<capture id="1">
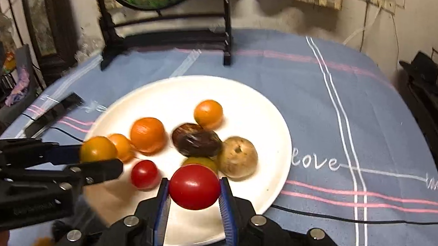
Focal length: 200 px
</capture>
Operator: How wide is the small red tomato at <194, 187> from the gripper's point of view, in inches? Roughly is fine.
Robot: 1
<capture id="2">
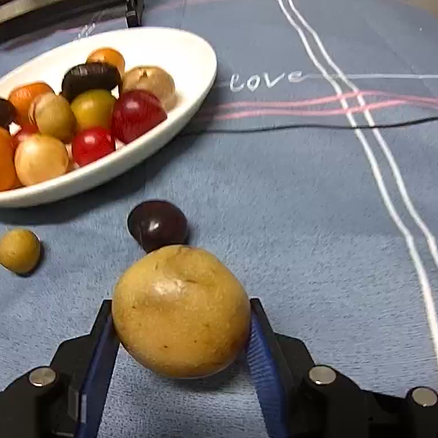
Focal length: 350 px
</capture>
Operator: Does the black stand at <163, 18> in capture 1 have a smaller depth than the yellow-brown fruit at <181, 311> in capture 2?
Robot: No
